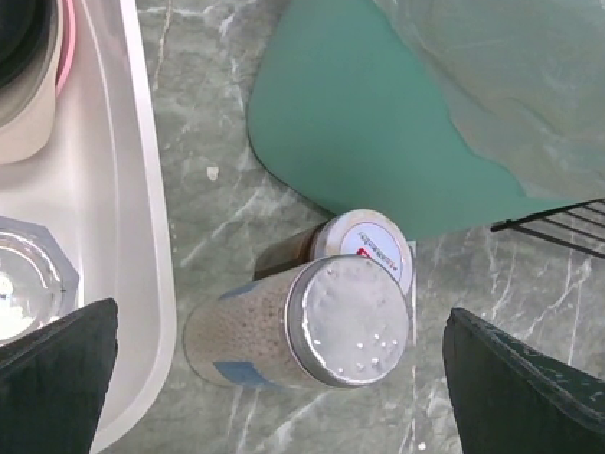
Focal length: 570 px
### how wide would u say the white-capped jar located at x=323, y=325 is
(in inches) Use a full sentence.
Measured across, the white-capped jar located at x=323, y=325 comes to 2.2 inches.

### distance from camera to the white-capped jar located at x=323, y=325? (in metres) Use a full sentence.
In camera coordinates, the white-capped jar located at x=323, y=325 has a depth of 0.233 metres.

